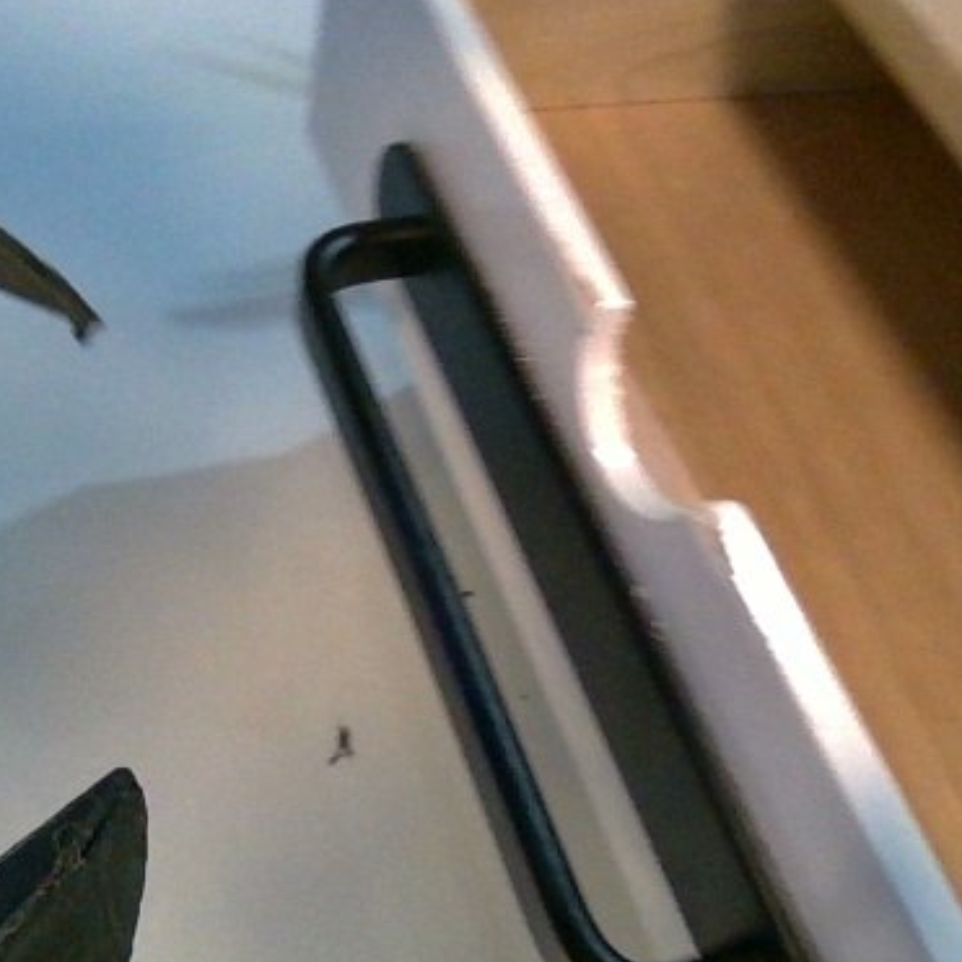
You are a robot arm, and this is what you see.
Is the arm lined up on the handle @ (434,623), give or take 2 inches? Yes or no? yes
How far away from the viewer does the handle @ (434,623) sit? The camera is 6.8 inches from the handle @ (434,623).
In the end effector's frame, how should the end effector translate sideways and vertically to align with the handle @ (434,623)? In the end effector's frame, pointing the fingers straight at the handle @ (434,623) calls for a shift of 0.7 inches to the left and 0.9 inches down.
